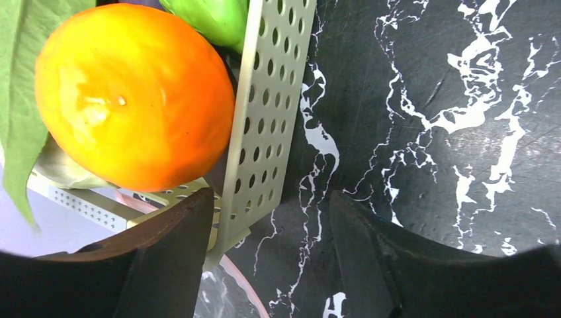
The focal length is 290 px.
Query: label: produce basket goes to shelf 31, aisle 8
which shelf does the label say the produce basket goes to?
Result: it goes to shelf 31.
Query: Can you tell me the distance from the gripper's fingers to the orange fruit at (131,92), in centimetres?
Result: 8.0 centimeters
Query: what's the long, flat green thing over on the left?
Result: it looks like a green leaf.
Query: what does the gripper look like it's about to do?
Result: grab the basket's side
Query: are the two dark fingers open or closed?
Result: open
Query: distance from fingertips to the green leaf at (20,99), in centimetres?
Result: 13.3 centimeters
